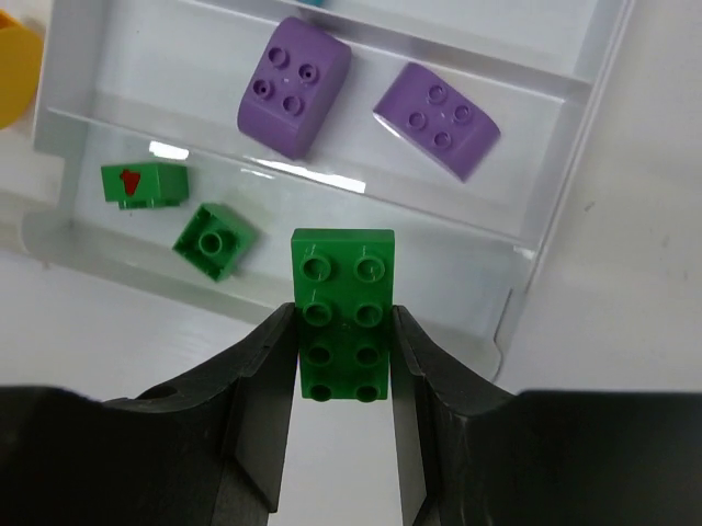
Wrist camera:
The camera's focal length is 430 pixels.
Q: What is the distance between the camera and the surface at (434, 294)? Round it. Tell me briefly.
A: I'd say 10 in.
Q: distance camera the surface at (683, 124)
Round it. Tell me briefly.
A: The camera is 9 in from the surface at (683, 124).
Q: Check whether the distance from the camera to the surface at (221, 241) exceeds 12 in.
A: No.
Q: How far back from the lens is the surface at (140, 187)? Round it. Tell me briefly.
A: Roughly 9 in from the viewpoint.
